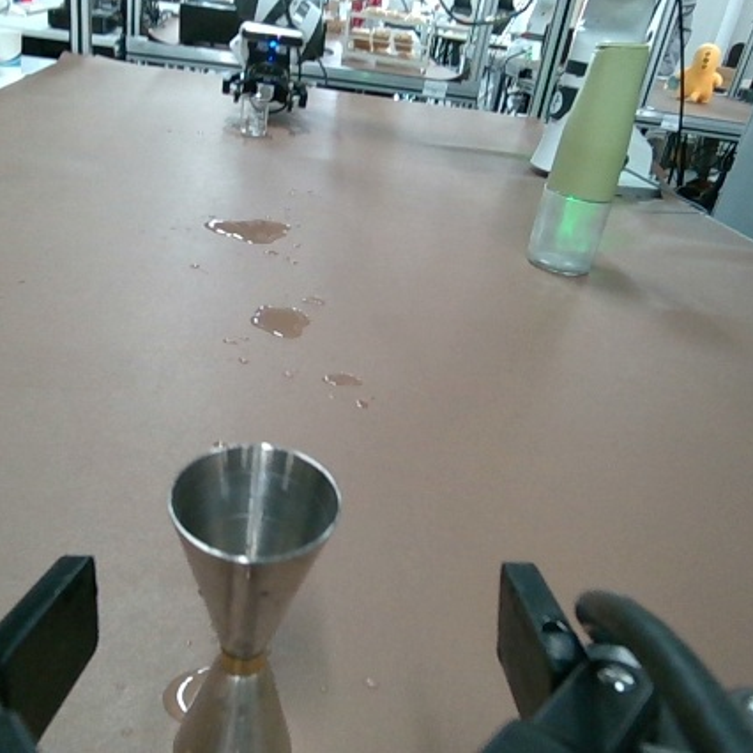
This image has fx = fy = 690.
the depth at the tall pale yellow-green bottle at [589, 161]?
69.6 centimetres.
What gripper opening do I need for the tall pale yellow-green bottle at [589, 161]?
6.8 centimetres.
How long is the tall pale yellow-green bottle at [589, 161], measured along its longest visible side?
23.2 centimetres.
